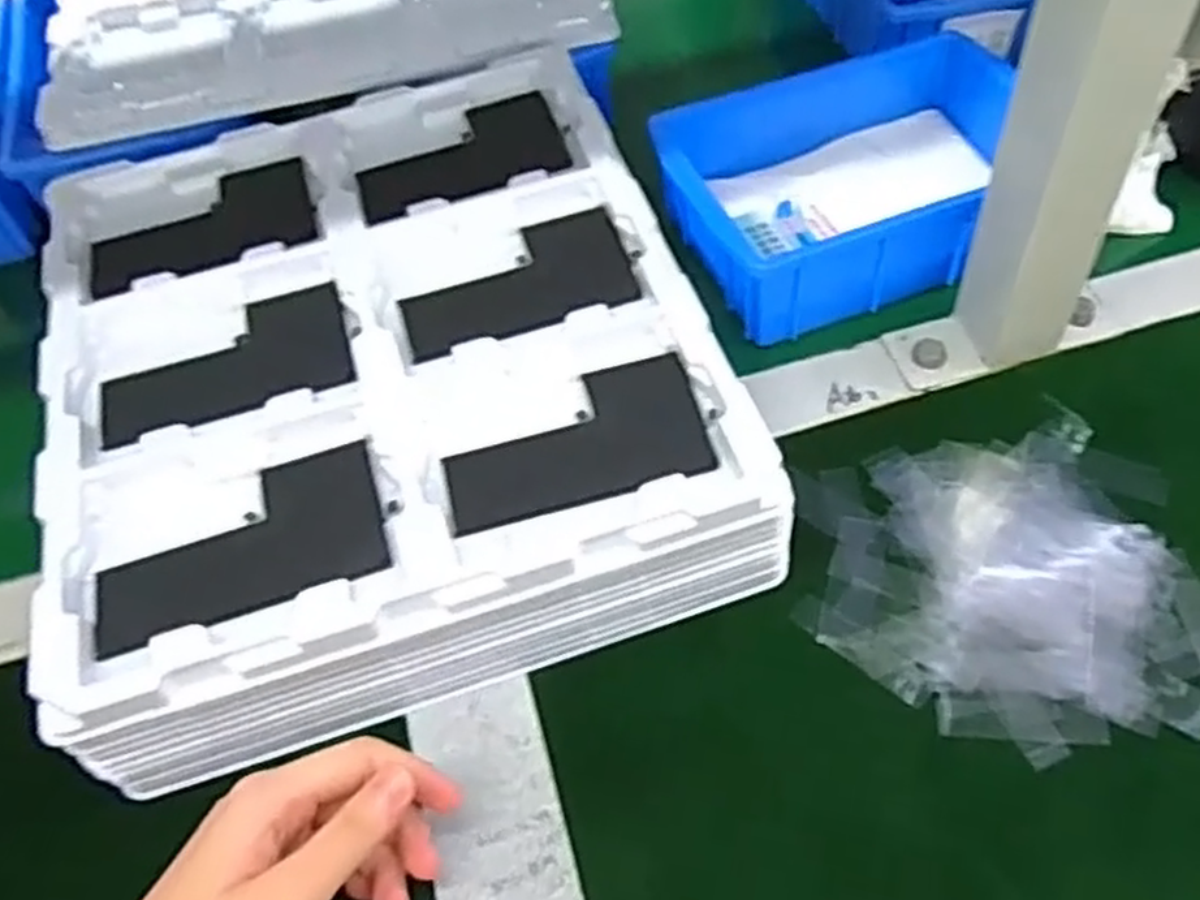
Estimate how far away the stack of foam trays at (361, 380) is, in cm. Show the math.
Edges: (25, 685), (774, 437)
Physical span ≈ 36.4 cm
Apparent span = √((774 − 25)² + (685 − 437)²) = 789 px
Focal length ≈ 990 px
Distance from the camera = focal length × physical span ÷ apparent span = 990 × 36.4 ÷ 789 = 45.7 cm
